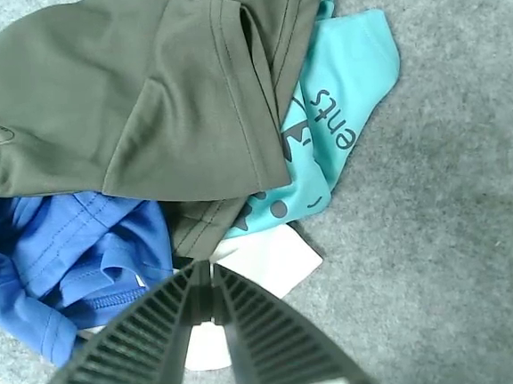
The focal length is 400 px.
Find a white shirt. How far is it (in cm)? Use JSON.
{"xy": [266, 257], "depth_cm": 24.9}
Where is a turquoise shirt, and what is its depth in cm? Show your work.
Position in the image: (342, 114)
Edges: (284, 223), (370, 9)
Span in pixels = √((370 - 284)² + (223 - 9)²) = 231 px
Actual span ≈ 14.4 cm
Distance from the camera = focal length × actual span / span in pixels = 400 × 14.4 / 231 = 24.9 cm
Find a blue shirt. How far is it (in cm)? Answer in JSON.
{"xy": [49, 257], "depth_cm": 22.0}
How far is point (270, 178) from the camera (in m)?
0.223
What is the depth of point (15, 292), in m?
0.220
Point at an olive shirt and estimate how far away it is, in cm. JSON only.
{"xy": [129, 96], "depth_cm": 24.1}
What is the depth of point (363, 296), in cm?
26.1
